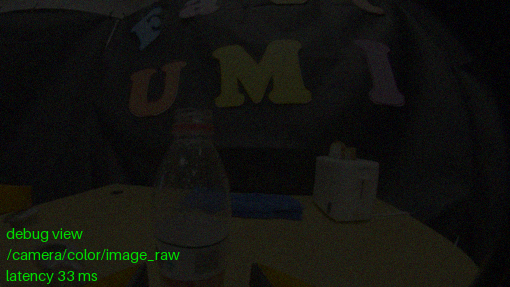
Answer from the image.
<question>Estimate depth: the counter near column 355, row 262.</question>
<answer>Roughly 26.5 cm.</answer>
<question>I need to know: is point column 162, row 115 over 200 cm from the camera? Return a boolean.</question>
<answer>False</answer>
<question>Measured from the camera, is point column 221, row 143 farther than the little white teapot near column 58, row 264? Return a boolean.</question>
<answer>True</answer>
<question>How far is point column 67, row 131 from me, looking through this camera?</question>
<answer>Roughly 75.6 cm.</answer>
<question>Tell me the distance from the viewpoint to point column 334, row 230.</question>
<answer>Roughly 40.7 cm.</answer>
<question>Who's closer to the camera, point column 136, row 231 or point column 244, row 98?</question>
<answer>Point column 136, row 231.</answer>
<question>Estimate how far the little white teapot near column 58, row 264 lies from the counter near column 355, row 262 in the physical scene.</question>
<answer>Roughly 42.0 cm.</answer>
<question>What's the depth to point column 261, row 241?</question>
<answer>Roughly 34.3 cm.</answer>
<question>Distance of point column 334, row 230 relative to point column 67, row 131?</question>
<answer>Roughly 120.5 cm.</answer>
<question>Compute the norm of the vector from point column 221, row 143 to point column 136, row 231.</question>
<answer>Roughly 48.9 cm.</answer>
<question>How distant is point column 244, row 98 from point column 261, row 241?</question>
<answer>Roughly 57.6 cm.</answer>
